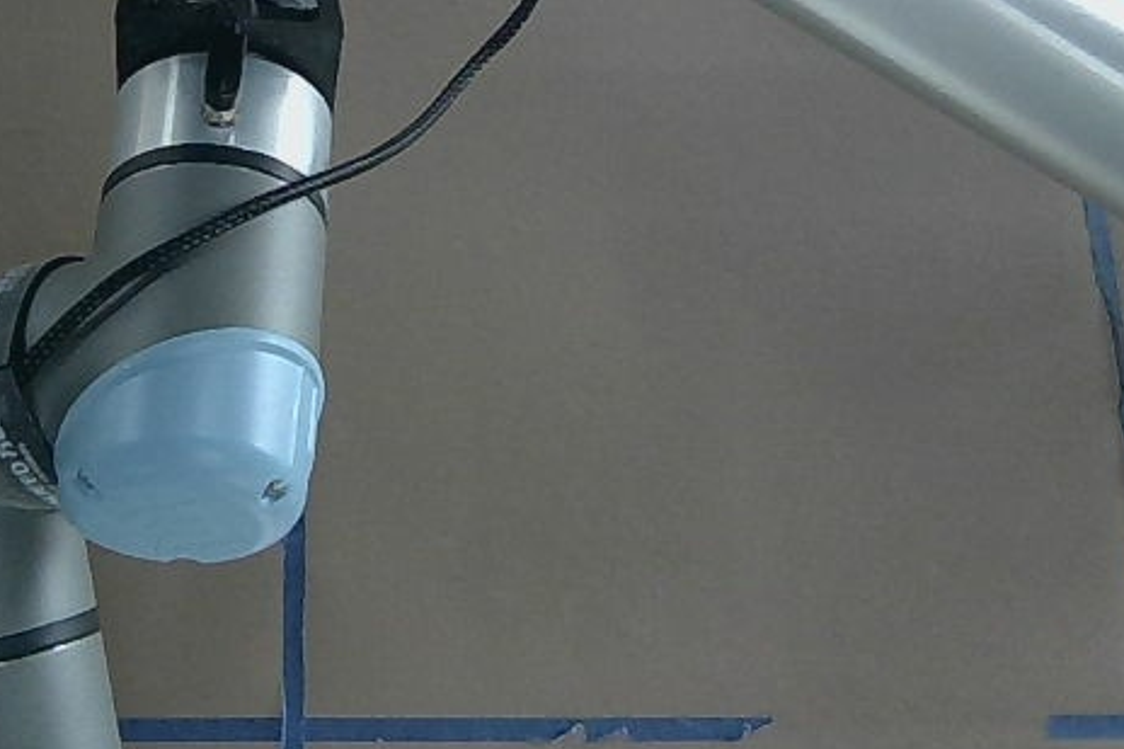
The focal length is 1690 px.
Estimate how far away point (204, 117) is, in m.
0.543
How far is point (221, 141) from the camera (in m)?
0.537
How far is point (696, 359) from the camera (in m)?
0.820
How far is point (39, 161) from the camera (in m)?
0.853
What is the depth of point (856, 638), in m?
0.772
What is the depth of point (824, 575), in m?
0.785
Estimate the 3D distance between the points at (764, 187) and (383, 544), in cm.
26.1
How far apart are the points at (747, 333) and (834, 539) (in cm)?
10.3
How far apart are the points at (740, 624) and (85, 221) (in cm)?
36.4
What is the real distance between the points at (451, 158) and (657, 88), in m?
0.113
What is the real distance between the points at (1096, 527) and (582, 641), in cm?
24.8
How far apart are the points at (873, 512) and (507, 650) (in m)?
0.185
